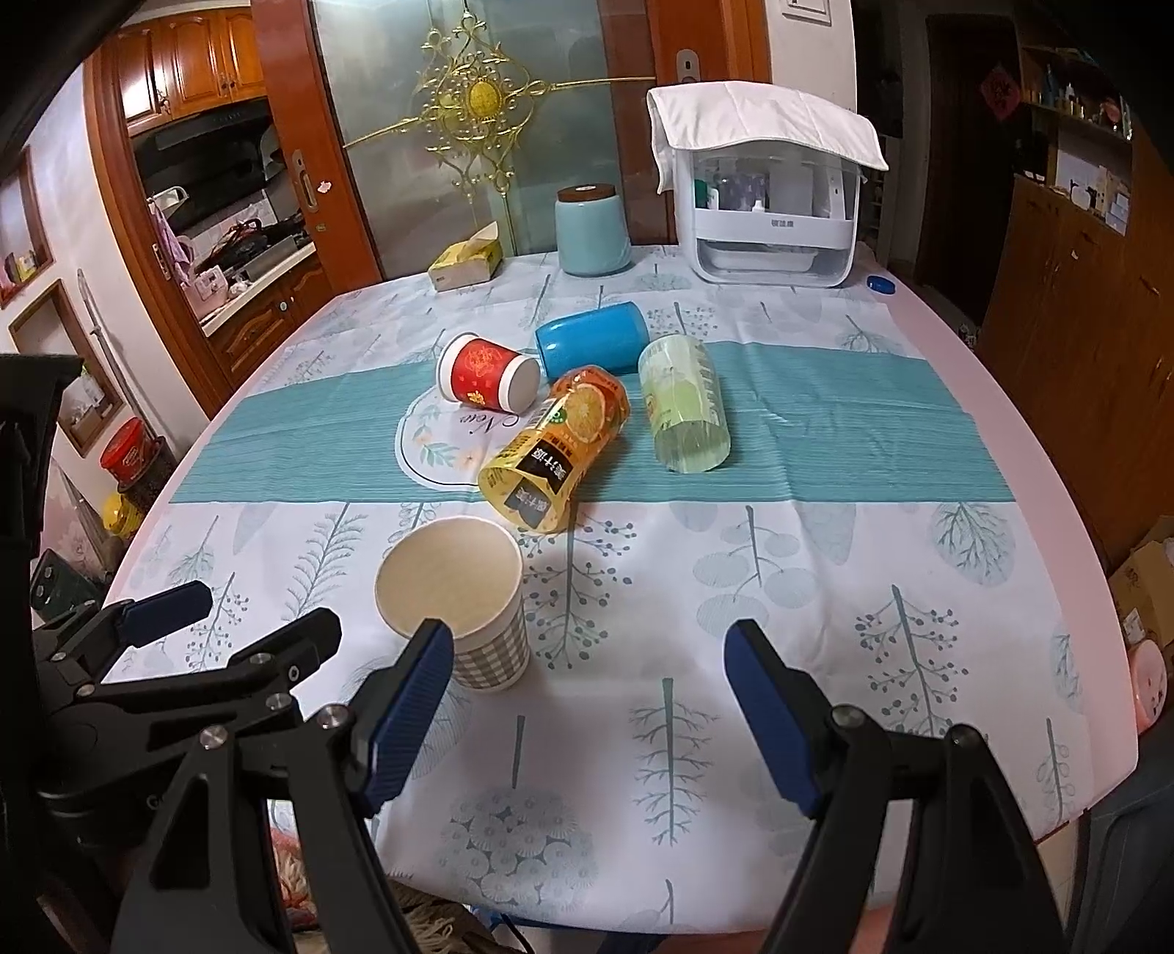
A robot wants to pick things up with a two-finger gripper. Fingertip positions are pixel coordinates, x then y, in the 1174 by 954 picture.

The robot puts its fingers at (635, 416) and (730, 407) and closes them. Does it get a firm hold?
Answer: Yes

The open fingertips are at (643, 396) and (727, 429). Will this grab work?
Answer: No

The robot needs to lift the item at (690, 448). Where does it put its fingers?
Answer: [[635, 404], [726, 397]]

